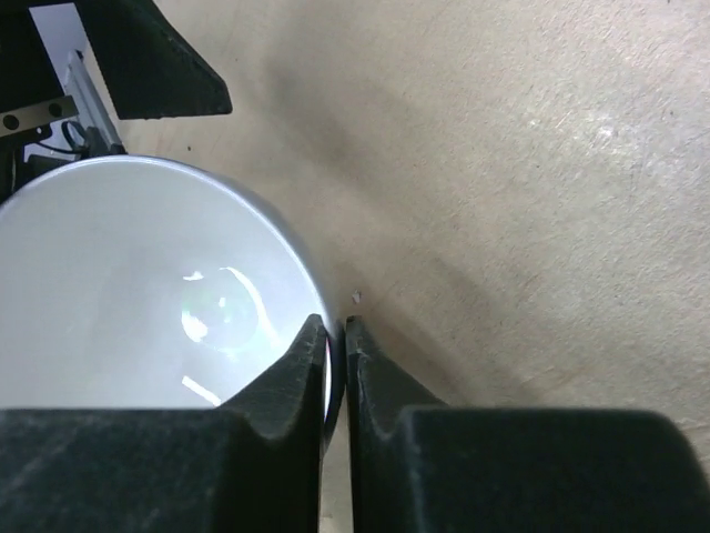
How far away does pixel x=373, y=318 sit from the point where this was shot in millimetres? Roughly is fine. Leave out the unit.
189
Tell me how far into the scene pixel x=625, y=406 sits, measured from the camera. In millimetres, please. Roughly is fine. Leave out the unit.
121
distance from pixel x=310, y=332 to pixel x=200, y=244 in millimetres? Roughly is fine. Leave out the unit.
53
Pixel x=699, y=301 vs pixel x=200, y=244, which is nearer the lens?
pixel x=699, y=301
